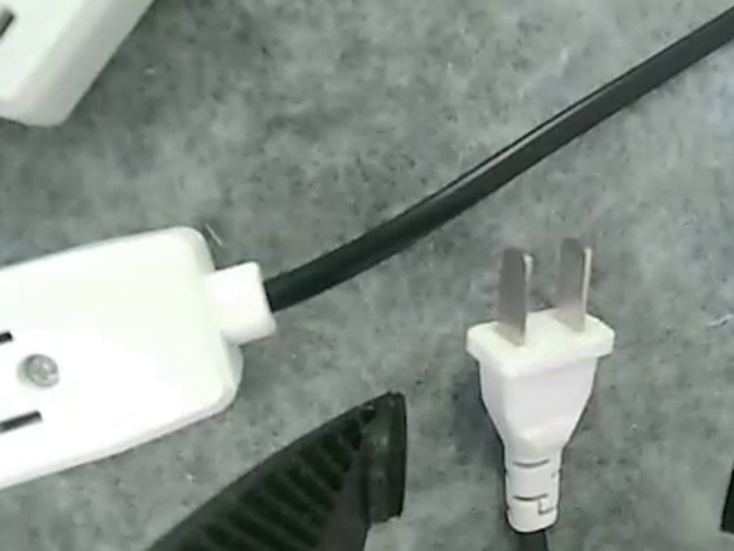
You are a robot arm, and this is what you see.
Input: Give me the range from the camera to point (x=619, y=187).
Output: The range from the camera to point (x=619, y=187) is 143 mm.
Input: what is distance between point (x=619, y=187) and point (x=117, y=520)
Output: Point (x=117, y=520) lies at a distance from point (x=619, y=187) of about 109 mm.
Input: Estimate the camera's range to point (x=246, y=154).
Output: From the viewpoint of this photo, point (x=246, y=154) is 136 mm away.
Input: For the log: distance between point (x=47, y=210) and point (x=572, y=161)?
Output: The distance from point (x=47, y=210) to point (x=572, y=161) is 90 mm.
